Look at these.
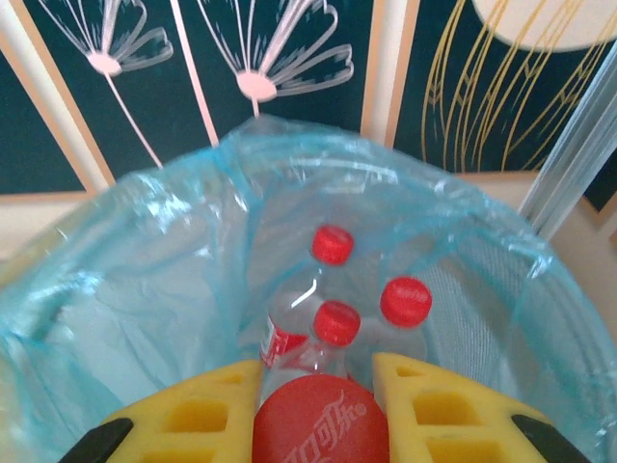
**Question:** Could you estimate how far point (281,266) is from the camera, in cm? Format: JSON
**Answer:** {"estimate_cm": 29.6}

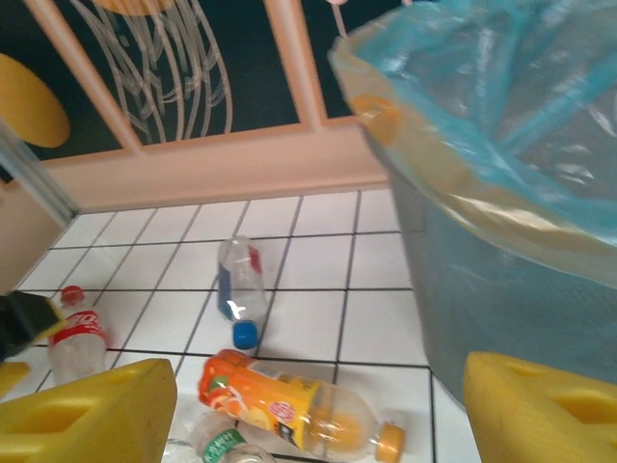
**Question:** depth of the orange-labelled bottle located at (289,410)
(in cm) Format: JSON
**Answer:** {"estimate_cm": 33.7}

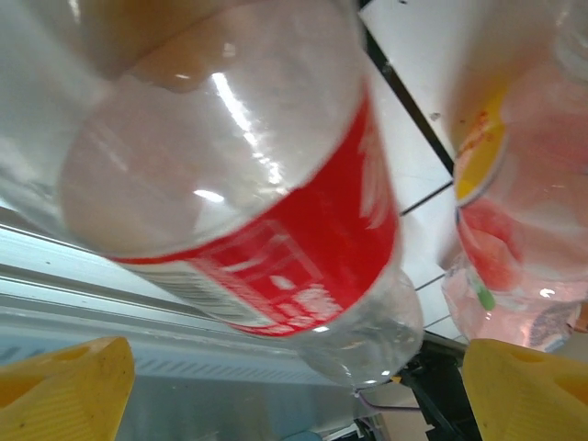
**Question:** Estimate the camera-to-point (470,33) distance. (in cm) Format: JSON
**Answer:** {"estimate_cm": 10.6}

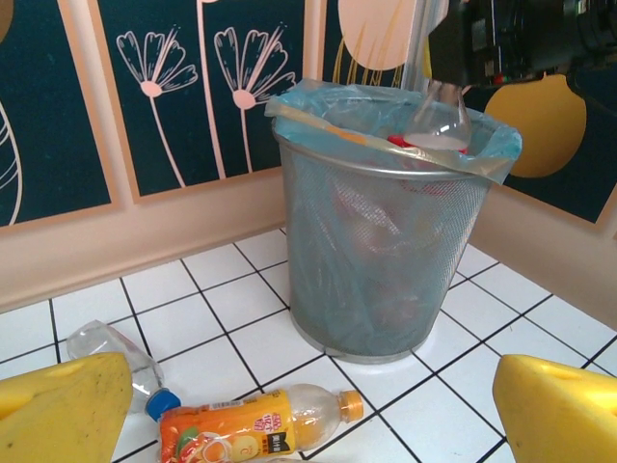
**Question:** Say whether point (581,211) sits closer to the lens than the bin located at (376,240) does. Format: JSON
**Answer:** {"estimate": false}

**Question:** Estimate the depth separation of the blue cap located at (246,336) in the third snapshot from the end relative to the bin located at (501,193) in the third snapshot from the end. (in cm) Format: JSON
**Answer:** {"estimate_cm": 29.0}

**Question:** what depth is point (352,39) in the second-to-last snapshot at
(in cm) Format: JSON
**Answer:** {"estimate_cm": 9.8}

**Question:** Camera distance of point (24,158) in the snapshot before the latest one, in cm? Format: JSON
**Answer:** {"estimate_cm": 10.1}

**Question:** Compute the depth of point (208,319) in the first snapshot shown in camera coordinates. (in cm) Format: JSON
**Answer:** {"estimate_cm": 25.5}

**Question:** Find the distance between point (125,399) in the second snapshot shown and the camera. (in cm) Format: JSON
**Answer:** {"estimate_cm": 7.2}

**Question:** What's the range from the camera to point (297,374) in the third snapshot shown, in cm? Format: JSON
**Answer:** {"estimate_cm": 34.9}

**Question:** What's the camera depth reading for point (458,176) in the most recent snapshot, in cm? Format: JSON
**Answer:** {"estimate_cm": 32.1}

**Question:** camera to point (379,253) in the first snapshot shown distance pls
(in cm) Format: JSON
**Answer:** {"estimate_cm": 27.4}

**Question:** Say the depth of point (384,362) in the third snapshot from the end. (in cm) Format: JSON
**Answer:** {"estimate_cm": 41.0}

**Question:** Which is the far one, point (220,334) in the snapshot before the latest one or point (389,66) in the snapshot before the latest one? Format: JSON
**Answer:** {"estimate": "point (220,334) in the snapshot before the latest one"}

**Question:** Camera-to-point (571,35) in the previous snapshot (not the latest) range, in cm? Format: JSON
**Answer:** {"estimate_cm": 10.8}

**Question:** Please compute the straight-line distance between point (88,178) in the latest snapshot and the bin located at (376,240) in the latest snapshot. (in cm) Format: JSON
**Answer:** {"estimate_cm": 44.2}

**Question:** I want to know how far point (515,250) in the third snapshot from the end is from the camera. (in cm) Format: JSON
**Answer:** {"estimate_cm": 14.7}

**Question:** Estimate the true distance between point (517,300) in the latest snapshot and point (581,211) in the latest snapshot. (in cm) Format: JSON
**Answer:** {"estimate_cm": 18.4}

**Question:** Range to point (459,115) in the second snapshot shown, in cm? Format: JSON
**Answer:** {"estimate_cm": 29.6}

